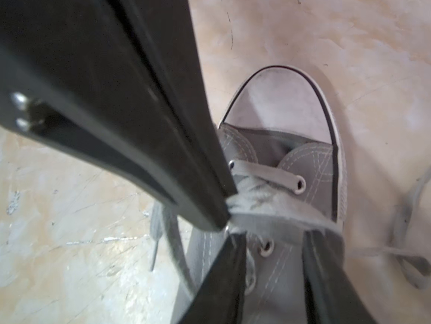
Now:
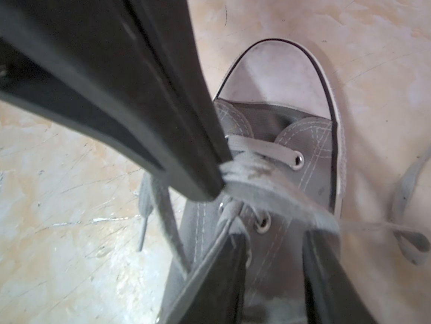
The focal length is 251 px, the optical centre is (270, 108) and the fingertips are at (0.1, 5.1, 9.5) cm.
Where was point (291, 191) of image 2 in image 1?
[292, 215]
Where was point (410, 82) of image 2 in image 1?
[408, 105]
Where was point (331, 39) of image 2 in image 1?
[332, 63]
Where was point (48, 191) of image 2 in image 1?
[62, 210]
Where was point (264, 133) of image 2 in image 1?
[268, 158]
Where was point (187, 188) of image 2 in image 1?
[197, 220]
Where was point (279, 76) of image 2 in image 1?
[282, 103]
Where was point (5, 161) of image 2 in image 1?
[21, 181]
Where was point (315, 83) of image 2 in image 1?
[316, 109]
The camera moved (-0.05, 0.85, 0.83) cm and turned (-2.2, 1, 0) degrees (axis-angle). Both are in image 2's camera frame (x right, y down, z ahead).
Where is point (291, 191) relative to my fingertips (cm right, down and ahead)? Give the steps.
Same point in image 1: (292, 215)
Lens distortion: small, but non-square pixels can throw off triangulation
Depth by eye ≈ 8.7 cm
Right of the camera ≈ 0.7 cm
Down from the camera ≈ 2.7 cm
Offset = (right, down, depth) - fingertips = (0.7, 2.7, 8.7) - (0.1, 5.1, 9.5) = (0.6, -2.4, -0.8) cm
Would the fingertips close on that exact spot? no
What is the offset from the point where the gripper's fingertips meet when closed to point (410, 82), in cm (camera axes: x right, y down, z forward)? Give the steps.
Same point in image 1: (408, 105)
Lens distortion: small, but non-square pixels can throw off triangulation
Depth by eye ≈ 18.9 cm
Right of the camera ≈ 10.5 cm
Down from the camera ≈ -1.8 cm
Offset = (right, down, depth) - fingertips = (10.5, -1.8, 18.9) - (0.1, 5.1, 9.5) = (10.4, -6.9, 9.4) cm
Would the fingertips close on that exact spot? no
